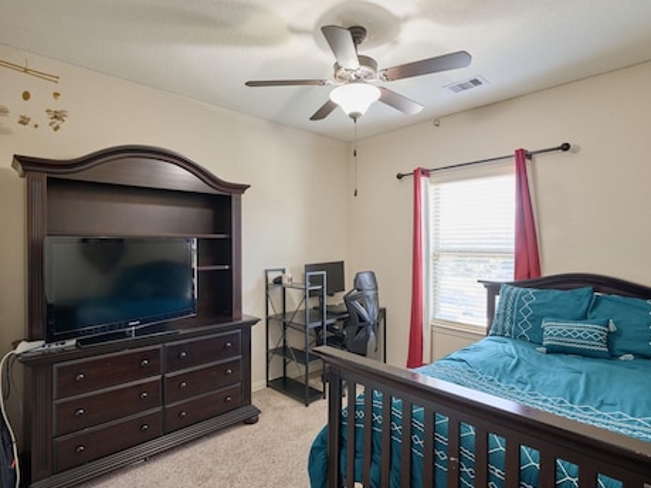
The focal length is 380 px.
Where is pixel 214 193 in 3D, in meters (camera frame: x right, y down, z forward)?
(-0.90, -0.41, 3.08)

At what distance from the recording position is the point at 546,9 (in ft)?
6.61

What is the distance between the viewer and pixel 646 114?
2.62 meters

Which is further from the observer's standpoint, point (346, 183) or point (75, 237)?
point (346, 183)

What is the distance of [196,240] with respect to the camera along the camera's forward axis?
3096mm

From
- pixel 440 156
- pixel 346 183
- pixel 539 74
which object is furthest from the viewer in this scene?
pixel 346 183

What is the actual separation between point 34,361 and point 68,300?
374 mm

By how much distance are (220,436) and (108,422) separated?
78cm

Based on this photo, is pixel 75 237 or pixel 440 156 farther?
pixel 440 156

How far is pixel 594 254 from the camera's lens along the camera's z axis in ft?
9.29

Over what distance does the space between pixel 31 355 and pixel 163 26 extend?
197 centimetres

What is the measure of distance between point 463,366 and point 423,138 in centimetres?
250

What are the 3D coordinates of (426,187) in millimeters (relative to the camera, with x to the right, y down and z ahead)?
(1031, -575, 3858)

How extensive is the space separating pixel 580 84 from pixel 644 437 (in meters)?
2.57

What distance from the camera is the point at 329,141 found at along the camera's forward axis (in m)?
4.37

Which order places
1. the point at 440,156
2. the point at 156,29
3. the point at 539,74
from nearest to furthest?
the point at 156,29
the point at 539,74
the point at 440,156

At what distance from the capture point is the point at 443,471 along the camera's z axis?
1424mm

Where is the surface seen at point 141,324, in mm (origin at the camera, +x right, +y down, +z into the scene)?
(-1264, 549, 2601)

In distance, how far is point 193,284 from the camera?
9.60 ft

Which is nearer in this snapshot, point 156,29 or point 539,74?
point 156,29

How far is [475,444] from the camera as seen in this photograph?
4.25 feet

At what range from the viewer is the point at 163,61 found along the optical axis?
2593mm

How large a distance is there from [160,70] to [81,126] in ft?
2.25
